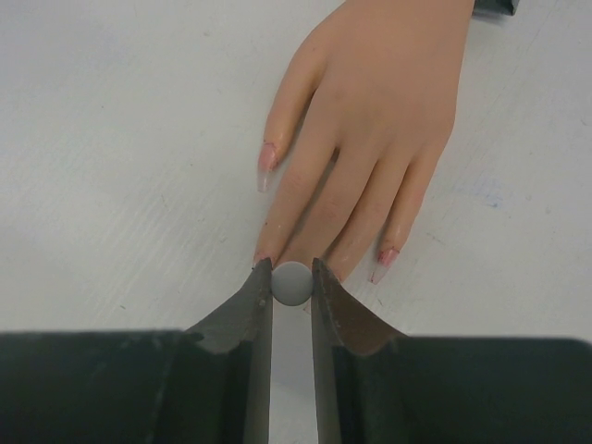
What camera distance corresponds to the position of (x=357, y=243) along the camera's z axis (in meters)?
0.170

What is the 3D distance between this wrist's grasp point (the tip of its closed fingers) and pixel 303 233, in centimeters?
2.6

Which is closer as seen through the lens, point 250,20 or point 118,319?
point 118,319

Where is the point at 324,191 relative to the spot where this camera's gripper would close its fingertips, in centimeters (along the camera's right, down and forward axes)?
(1.4, -3.4, 1.7)

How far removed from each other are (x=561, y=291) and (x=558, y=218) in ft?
0.123

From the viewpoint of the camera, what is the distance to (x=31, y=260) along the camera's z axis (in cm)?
18.5

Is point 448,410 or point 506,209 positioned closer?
point 448,410

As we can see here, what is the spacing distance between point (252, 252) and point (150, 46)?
0.133 metres

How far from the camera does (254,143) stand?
0.194 m

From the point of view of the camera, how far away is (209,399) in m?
0.045

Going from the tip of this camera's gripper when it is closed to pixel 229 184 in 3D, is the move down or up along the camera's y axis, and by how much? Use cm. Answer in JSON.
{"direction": "up", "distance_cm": 4.0}

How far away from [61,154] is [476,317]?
9.20 inches

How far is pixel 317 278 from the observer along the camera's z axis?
0.392ft

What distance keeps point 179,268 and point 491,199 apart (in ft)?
0.543

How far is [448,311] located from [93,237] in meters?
0.185

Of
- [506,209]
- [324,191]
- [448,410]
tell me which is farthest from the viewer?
[506,209]

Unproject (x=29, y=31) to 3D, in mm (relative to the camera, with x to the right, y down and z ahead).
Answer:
(-155, -113, 207)

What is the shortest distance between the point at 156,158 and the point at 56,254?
0.234 ft

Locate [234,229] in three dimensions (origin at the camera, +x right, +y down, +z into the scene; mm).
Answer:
(-32, 2, 186)

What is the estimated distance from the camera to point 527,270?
0.596 ft

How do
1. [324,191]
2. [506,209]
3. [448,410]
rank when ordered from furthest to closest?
[506,209], [324,191], [448,410]

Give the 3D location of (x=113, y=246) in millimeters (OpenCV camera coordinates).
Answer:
(-95, 10, 186)

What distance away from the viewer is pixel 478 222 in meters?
0.186

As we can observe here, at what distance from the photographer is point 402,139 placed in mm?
162

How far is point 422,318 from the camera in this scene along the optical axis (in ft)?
0.585

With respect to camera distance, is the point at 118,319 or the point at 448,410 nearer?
the point at 448,410

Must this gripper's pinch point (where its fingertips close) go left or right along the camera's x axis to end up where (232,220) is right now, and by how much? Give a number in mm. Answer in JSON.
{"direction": "left", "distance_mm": 32}
